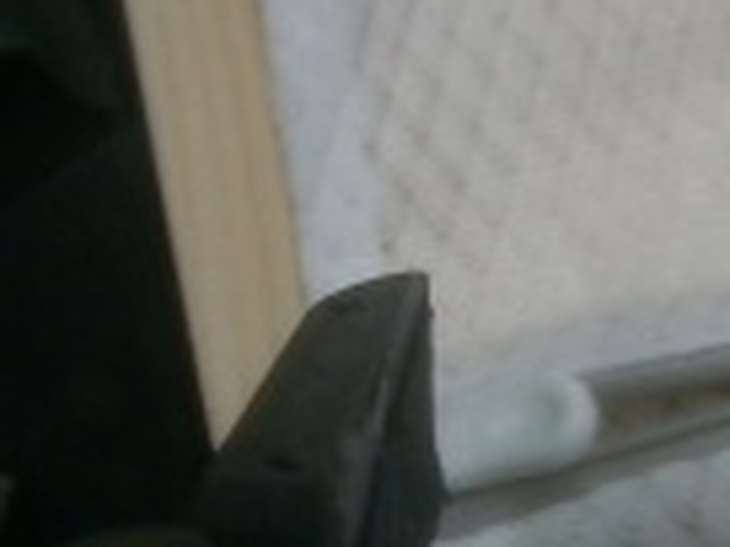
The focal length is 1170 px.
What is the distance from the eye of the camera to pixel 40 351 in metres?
0.208

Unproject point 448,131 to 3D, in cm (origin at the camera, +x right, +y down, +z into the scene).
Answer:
(1.2, -1.9, 15.7)

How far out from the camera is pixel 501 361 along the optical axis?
5.68 inches

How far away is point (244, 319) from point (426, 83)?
40 mm

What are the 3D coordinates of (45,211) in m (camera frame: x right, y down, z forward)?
(-0.055, -0.011, 0.219)

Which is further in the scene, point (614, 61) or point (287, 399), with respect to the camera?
point (614, 61)

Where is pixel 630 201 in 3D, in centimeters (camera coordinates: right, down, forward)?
(3.5, -0.9, 14.9)

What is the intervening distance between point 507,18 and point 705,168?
36 millimetres

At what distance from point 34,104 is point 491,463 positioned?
13.4cm

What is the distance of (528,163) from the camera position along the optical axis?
0.154 meters

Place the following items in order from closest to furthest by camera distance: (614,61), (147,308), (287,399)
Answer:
(287,399), (614,61), (147,308)

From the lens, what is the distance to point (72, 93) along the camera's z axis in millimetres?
232

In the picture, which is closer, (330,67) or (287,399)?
(287,399)

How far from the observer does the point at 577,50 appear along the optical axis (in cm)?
15.8

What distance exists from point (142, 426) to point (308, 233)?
0.061 m

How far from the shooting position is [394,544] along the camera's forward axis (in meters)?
0.083

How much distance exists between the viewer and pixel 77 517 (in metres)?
0.197

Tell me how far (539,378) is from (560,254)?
1.8 centimetres

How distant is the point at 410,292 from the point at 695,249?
0.061 meters

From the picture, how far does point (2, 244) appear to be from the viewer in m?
0.218

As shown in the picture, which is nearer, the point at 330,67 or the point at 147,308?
the point at 330,67

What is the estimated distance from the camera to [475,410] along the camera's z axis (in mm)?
139

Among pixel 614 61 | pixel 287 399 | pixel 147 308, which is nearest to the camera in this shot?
pixel 287 399
